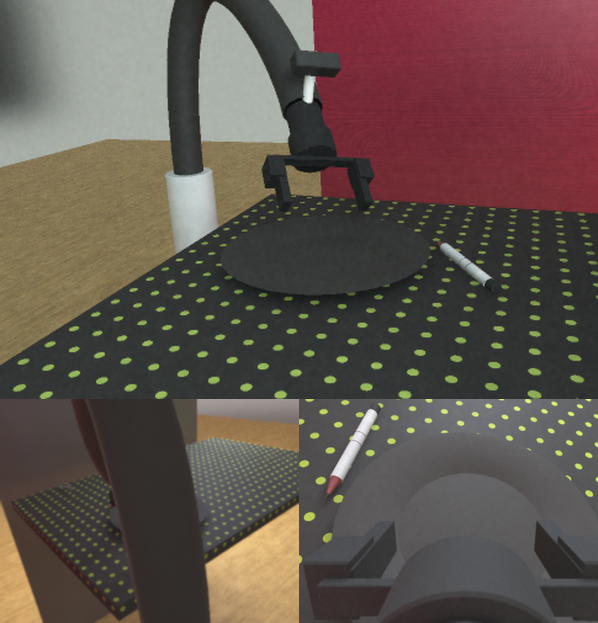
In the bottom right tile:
distance from camera to the point at (x=511, y=437) (inches)	12.2
the marker seen at (x=352, y=448) camera range (inches)	10.2
the point at (x=581, y=516) or the point at (x=375, y=597) farther away	point at (x=581, y=516)
the marker seen at (x=352, y=448) to the point at (x=309, y=520) dist (inches)	3.2
camera range to the point at (x=495, y=518) (inches)	9.5
the point at (x=309, y=520) distance to camera (inches)	8.9
